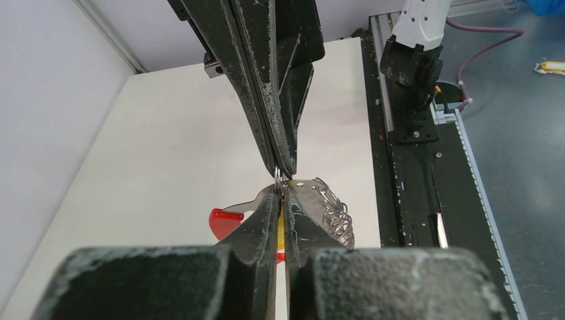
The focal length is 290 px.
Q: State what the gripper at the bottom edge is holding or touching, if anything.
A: Its fingertips are closed around or right in front of a narrow upright item with some yellow on it, though it's mostly hidden.
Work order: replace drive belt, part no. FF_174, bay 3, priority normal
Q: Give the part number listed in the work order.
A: The part number is FF_174.
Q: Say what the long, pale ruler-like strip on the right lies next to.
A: A black base or rail
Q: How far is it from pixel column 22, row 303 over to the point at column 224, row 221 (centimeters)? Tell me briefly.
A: Close to 63.2 centimetres.
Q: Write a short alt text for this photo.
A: Black robot gripper fingers meet near a shiny object with a red end, above a pale tabletop.
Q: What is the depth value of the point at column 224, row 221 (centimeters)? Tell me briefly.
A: Somewhere near 18.1 centimetres.
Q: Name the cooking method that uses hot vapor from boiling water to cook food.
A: Steaming
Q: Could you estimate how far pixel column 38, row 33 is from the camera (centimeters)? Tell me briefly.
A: 64.3 centimetres.
